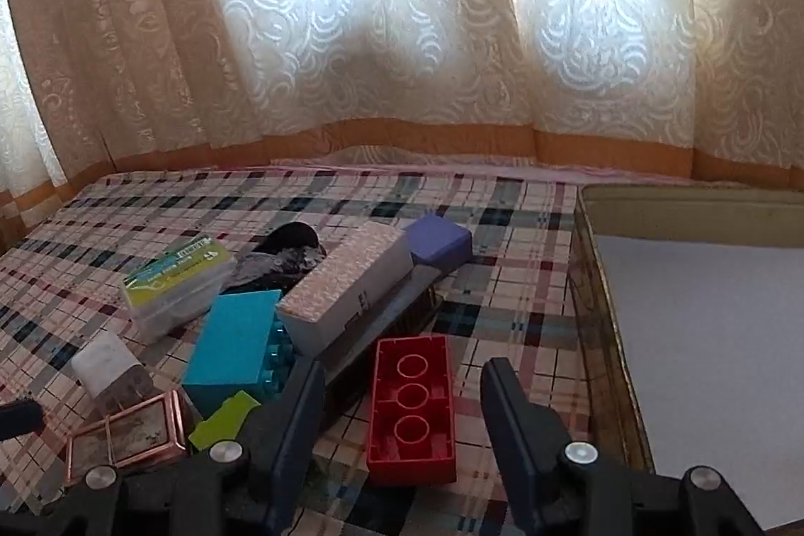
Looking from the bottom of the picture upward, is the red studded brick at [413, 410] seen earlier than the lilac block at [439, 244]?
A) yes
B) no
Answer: A)
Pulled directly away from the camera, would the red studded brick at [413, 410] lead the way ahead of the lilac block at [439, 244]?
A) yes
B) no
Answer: B)
